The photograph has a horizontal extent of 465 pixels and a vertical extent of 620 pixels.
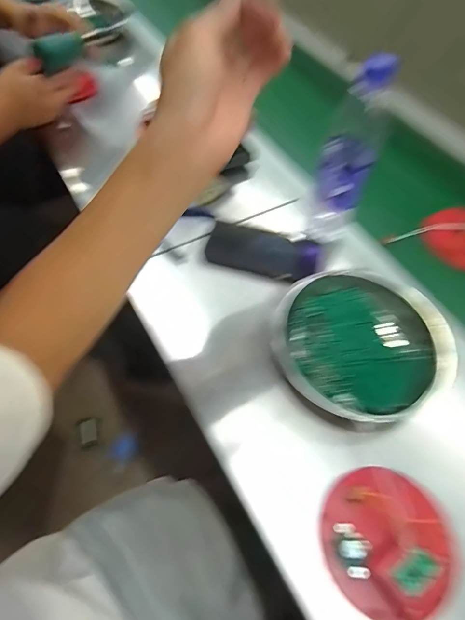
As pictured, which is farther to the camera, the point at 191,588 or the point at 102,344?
the point at 102,344

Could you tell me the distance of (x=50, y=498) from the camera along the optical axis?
1.05 m

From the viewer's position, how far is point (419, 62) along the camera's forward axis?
0.54 m

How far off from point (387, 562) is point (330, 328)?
23.5cm

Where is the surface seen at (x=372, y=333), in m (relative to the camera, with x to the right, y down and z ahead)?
(0.168, 0.029, 0.451)

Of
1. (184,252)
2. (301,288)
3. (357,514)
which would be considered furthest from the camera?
(184,252)

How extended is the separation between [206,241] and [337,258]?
0.19 m

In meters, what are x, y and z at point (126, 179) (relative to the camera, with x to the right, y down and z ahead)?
(-0.083, -0.102, 0.294)

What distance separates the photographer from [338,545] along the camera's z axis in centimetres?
33.7

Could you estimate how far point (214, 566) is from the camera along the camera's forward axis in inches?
18.89

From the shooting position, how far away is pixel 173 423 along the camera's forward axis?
43.38 inches

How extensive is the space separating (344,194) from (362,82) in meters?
0.13

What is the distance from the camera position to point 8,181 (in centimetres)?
71.9

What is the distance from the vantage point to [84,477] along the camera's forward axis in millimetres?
1076

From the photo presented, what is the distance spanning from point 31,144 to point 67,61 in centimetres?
16.2

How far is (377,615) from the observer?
0.31 metres

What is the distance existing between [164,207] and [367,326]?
286mm

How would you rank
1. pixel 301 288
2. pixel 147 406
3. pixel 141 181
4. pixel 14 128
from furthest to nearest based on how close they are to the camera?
pixel 147 406
pixel 14 128
pixel 301 288
pixel 141 181

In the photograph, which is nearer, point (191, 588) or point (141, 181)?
point (141, 181)

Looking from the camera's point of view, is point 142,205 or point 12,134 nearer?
point 142,205

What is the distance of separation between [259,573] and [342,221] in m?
0.48

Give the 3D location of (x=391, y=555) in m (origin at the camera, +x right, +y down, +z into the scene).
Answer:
(0.138, 0.214, 0.326)

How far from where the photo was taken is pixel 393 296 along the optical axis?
1.512 feet
